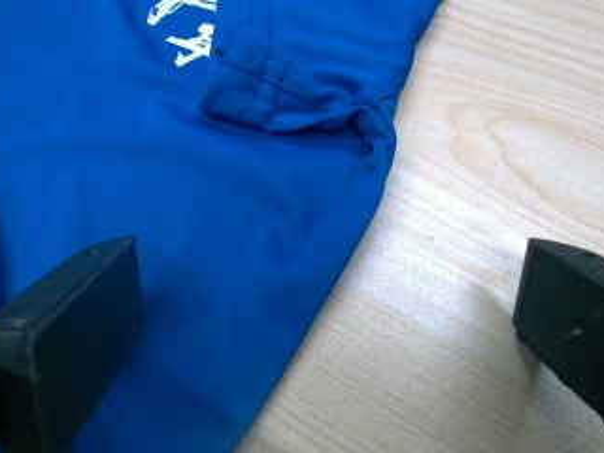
1. Can you see whether pixel (474,65) or the blue cloth at (125,142) is farther from the camera? Format: JSON
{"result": "pixel (474,65)"}
2. Which one is closer to the lens, pixel (163,82) or pixel (486,352), in this image? Format: JSON
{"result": "pixel (486,352)"}
3. Could you work out the distance between pixel (521,376) and the blue cloth at (125,142) in mm? Format: JSON
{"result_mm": 111}
4. Depth to pixel (521,376), please. Answer in mm. Format: JSON
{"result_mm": 93}
5. What distance separates pixel (218,427) from the camera in mm? Format: JSON
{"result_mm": 76}
